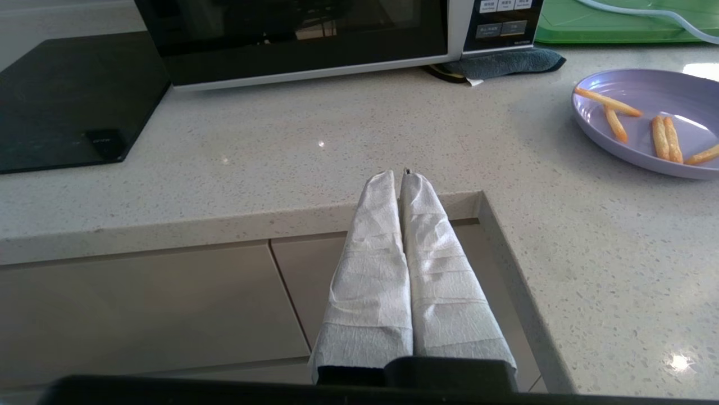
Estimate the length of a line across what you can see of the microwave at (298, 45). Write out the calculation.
Physical size ≈ 48.1 cm
Edge pixels: (155, 45), (532, 45)
Apparent size = 532 − 155 = 377 px
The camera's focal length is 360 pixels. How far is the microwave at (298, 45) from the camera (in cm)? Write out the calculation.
Depth = focal length × physical size ÷ apparent size = 360 × 48.1 ÷ 377 = 45.9 cm
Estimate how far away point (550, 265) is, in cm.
28.6
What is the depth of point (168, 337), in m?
0.482
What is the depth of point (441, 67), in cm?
50.7
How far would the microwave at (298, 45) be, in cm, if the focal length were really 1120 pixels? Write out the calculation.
Depth = focal length × physical size ÷ apparent size = 1120 × 48.1 ÷ 377 = 142.9 cm
